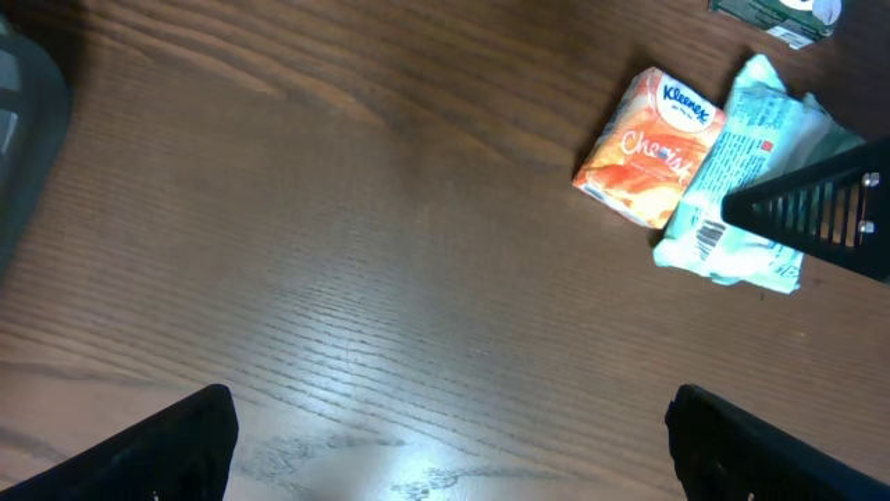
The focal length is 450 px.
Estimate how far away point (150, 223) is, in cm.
25.4
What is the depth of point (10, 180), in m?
0.22
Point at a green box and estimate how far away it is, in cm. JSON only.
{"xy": [798, 21], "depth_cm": 24.8}
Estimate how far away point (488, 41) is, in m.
0.26
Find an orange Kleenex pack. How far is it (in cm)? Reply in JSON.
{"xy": [657, 141], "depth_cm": 24.1}
